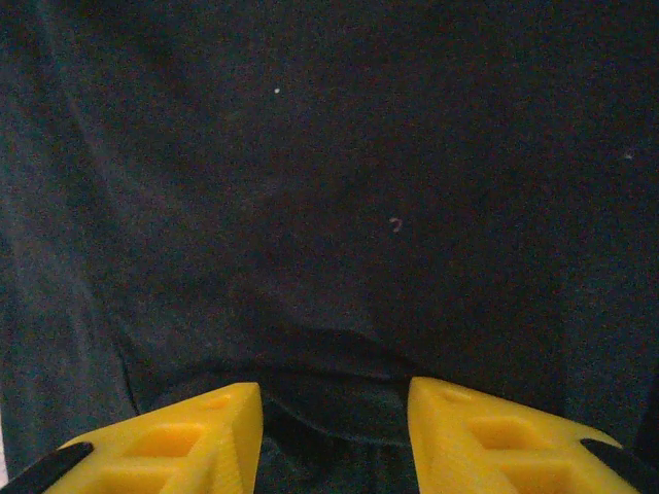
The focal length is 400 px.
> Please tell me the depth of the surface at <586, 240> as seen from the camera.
3.1 inches, roughly.
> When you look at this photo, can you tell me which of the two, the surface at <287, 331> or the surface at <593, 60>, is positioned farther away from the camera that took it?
My answer is the surface at <287, 331>.
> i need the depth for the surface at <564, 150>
Roughly 3.1 inches from the viewpoint.
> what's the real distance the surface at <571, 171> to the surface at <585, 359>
~1.5 inches
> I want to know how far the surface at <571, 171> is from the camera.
About 3.0 inches.
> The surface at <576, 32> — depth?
The camera is 2.9 inches from the surface at <576, 32>.
